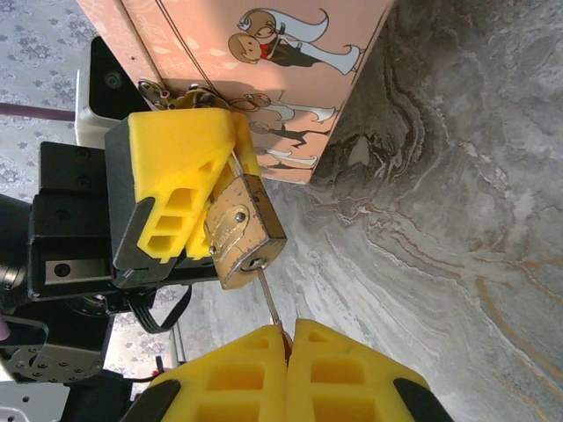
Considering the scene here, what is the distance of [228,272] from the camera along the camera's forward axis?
4.19 inches

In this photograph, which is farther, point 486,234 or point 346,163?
point 346,163

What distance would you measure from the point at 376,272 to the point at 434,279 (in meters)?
0.035

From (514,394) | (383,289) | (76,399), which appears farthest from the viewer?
(76,399)

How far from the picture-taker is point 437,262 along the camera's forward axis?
0.132 m

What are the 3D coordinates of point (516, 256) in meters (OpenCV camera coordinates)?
(0.072, 0.014, 0.104)

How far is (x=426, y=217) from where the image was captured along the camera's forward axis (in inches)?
5.58

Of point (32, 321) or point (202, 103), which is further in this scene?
point (32, 321)

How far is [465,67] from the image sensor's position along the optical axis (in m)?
0.140

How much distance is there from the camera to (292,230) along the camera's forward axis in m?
0.265

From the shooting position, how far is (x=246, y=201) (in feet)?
0.344

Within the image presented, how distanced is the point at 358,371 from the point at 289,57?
87 mm

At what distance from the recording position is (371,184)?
183 millimetres

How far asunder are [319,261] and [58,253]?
0.138 m

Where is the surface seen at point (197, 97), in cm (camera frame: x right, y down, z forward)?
(-3.1, -4.2, 12.5)

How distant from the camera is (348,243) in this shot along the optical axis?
0.190 meters

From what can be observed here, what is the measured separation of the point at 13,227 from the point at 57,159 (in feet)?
0.225

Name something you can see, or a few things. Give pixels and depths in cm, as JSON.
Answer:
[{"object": "padlock", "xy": [239, 230], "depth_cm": 10.5}, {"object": "pink tin", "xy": [264, 88], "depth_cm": 11.8}]
